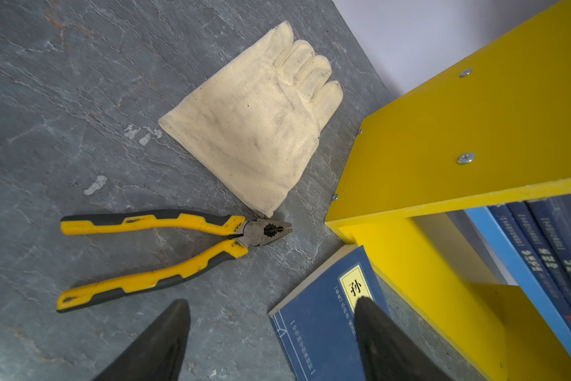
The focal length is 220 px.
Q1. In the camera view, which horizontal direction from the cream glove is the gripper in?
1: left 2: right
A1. 2: right

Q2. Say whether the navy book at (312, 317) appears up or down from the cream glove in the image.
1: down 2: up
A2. 1: down

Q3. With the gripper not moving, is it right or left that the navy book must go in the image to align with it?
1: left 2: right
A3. 1: left

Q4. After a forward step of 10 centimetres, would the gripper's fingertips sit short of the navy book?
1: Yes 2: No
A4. 2: No

